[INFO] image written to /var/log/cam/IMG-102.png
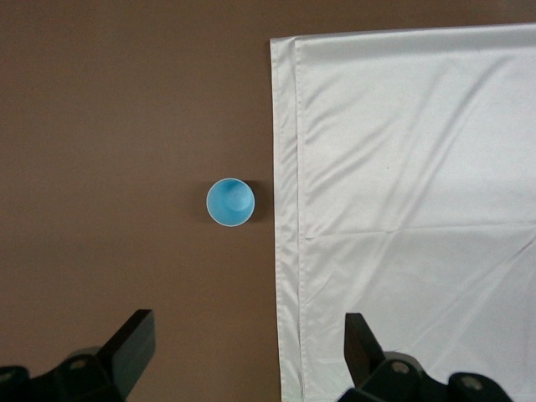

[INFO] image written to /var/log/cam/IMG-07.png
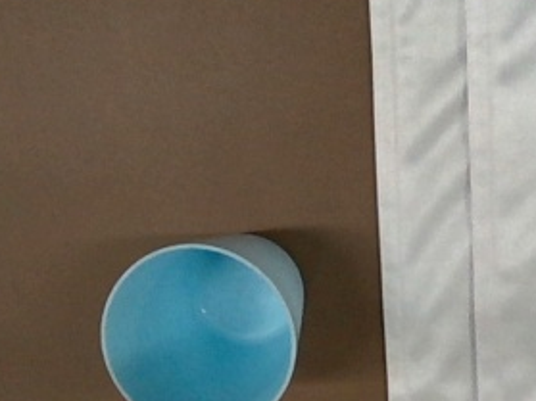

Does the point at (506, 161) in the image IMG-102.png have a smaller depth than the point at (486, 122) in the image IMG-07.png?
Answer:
Nope
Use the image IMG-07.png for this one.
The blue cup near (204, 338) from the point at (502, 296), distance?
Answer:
Approx. 144 millimeters
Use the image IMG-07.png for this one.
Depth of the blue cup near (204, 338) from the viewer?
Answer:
Approx. 362 millimeters
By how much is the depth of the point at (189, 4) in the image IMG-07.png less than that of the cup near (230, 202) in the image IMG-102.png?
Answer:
239 millimeters
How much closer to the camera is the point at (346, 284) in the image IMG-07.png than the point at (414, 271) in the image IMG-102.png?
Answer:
241 millimeters
